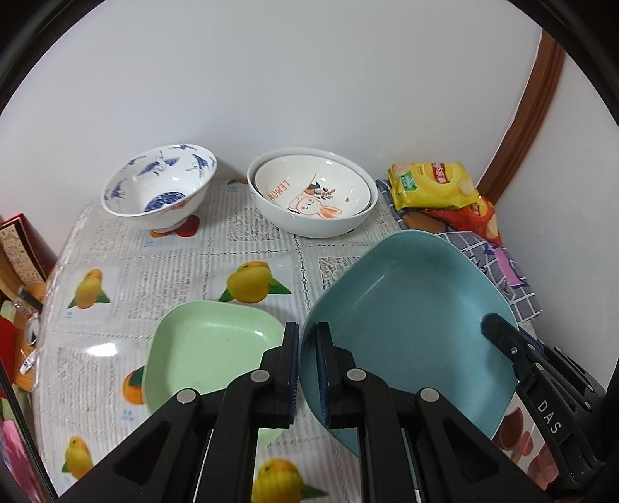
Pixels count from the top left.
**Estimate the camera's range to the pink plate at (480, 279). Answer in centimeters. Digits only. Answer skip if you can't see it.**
skip

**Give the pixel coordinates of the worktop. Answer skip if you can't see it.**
(155, 279)

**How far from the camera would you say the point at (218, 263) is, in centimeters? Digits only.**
29.5

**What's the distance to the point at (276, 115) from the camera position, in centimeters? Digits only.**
33.2

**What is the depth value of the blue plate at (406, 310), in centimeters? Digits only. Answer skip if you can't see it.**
14.4

